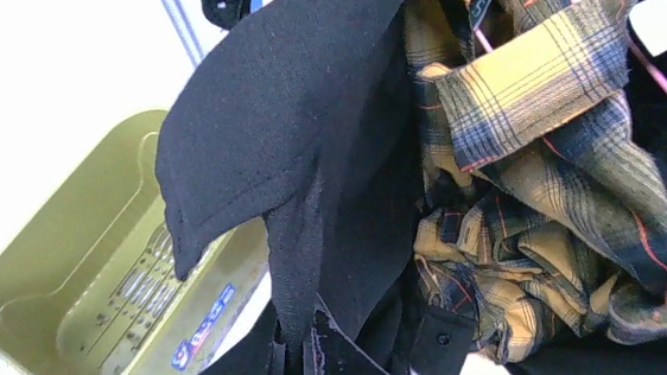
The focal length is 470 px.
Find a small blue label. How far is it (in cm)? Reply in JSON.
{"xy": [188, 350], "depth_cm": 54.8}
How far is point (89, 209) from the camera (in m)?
0.673
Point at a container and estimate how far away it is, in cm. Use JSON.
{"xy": [82, 298], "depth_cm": 70.4}
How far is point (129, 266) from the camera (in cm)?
71.9
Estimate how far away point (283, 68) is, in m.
0.100
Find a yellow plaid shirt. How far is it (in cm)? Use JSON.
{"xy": [546, 237], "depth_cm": 42.9}
